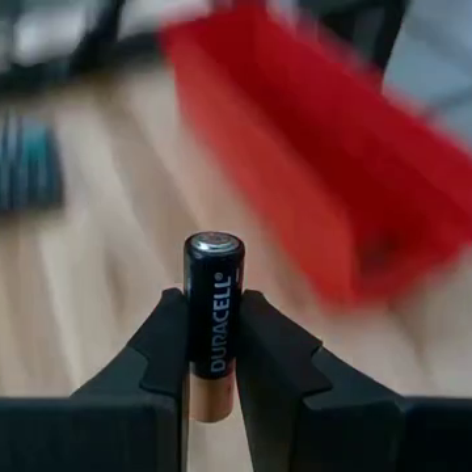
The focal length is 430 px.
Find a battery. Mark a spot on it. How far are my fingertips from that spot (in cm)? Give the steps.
Where the fingertips would meet: at (216, 313), depth ≈ 11.0 cm
Battery: at (214, 249), depth ≈ 8.7 cm
Forward = object depth − fingertip depth = 8.7 − 11.0 = -2.3 cm
Right of the fingertips ≈ -0.2 cm
Down from the fingertips ≈ -1.7 cm
Total distance = √(forward² + right² + down²) = √((-2.3)² + (-0.2)² + (-1.7)²) = 2.9 cm
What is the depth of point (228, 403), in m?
0.099
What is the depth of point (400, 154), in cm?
30.6
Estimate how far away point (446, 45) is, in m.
1.624
